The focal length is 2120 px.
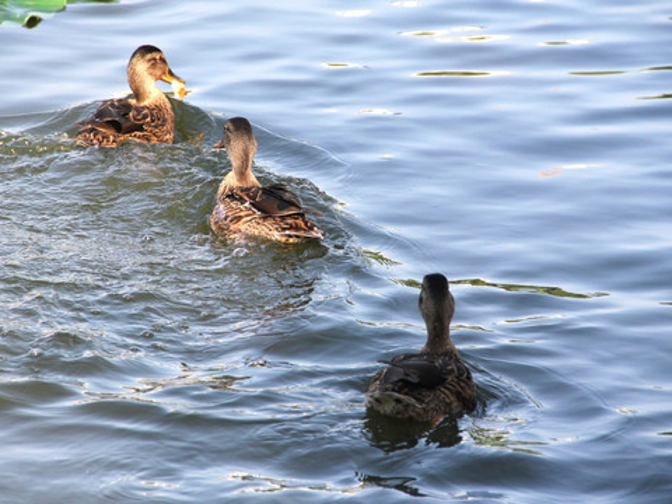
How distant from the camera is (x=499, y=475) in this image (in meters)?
12.0

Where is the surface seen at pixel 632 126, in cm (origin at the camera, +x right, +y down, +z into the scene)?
(333, -141, 2379)

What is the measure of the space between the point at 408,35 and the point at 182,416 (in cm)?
1768

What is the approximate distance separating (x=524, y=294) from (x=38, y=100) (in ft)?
31.0

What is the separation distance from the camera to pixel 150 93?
23920 mm

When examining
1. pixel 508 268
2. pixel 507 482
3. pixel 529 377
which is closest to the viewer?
pixel 507 482

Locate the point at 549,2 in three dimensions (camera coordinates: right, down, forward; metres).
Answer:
(3.31, -3.87, 32.77)

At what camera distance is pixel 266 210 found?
18.8 m

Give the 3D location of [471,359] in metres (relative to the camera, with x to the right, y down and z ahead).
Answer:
(0.96, 0.76, 15.04)

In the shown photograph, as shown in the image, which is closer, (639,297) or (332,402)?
(332,402)

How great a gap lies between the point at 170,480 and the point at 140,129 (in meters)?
11.3

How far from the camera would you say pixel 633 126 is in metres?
23.8

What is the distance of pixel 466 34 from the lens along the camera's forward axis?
97.6 ft

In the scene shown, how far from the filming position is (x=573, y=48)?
28.7 meters

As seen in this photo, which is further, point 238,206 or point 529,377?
point 238,206

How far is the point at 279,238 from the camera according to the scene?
18.9 metres

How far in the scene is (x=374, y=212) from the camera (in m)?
19.9

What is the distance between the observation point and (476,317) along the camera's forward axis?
16.2 m

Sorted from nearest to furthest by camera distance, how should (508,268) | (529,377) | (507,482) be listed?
1. (507,482)
2. (529,377)
3. (508,268)

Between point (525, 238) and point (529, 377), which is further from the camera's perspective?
point (525, 238)

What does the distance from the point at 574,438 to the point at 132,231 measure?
21.7ft

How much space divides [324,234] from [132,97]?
5.86 m

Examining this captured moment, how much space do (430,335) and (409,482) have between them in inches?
101
